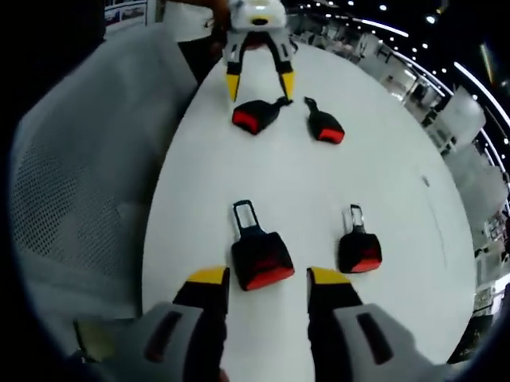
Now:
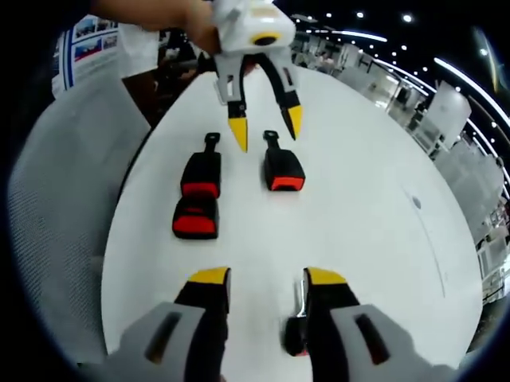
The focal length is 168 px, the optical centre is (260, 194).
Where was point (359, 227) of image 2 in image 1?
[381, 181]
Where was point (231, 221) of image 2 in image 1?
[289, 156]
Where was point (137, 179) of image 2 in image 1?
[192, 119]
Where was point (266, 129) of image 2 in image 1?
[305, 96]
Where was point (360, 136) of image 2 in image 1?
[379, 117]
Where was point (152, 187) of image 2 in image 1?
[211, 126]
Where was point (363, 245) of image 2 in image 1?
[385, 195]
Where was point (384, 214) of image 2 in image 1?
[399, 178]
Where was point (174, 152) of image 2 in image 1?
[227, 102]
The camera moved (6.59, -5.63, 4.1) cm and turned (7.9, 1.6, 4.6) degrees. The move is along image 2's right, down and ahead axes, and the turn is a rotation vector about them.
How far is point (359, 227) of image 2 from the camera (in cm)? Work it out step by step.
In image 1: (381, 181)
Lens distortion: too large to triangulate
Depth by eye ≈ 21.8 cm
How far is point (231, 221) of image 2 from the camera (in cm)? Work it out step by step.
In image 1: (289, 156)
Lens distortion: small
With the camera's turn undone = (289, 156) rotated by (-7.9, -1.6, -4.6) degrees = (281, 178)
Parallax in x = 281 − 231 = 50 px
Pixels from centre = 281 − 260 = 21 px
Depth = (focal length × move right − pixels from centre × move ahead) / parallax = (168 × 6.59 − 21 × 4.1) / 50 = (1107.12 − 86.1) / 50 = 1021.02 / 50 = 20.4 cm
